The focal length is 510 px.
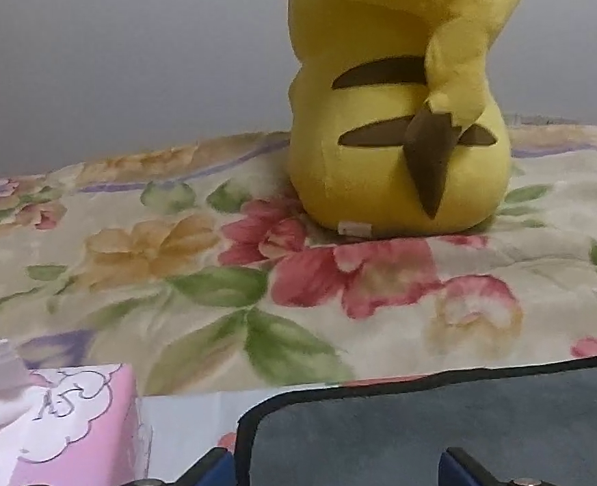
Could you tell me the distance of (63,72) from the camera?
52.26 inches

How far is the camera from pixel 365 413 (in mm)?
263

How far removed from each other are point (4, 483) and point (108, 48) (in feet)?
4.581

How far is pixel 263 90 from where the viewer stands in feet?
4.679

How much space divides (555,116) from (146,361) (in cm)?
161.3

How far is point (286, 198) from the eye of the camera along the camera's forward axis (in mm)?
583

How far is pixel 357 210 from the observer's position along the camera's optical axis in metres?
0.477

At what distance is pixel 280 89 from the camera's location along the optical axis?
142.5cm

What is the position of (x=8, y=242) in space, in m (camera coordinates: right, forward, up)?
(-0.338, 0.526, 0.015)

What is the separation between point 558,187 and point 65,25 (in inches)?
52.21

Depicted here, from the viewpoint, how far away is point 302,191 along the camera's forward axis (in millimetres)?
527

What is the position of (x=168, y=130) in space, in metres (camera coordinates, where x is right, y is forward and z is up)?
(-0.384, 1.456, 0.342)

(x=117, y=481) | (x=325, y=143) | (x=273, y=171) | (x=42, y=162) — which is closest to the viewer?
(x=117, y=481)

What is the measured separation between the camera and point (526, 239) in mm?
485

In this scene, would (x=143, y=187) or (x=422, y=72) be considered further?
(x=143, y=187)

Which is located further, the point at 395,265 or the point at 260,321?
the point at 395,265

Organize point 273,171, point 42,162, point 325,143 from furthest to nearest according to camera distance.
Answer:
point 42,162
point 273,171
point 325,143

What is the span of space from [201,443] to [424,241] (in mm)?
293

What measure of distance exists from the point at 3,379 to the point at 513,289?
0.389 metres

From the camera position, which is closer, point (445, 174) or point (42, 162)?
point (445, 174)

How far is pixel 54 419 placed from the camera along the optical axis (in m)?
0.198

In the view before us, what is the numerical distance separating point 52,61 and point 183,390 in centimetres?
133.6

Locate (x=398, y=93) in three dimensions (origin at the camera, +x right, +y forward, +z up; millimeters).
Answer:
(87, 446, 139)
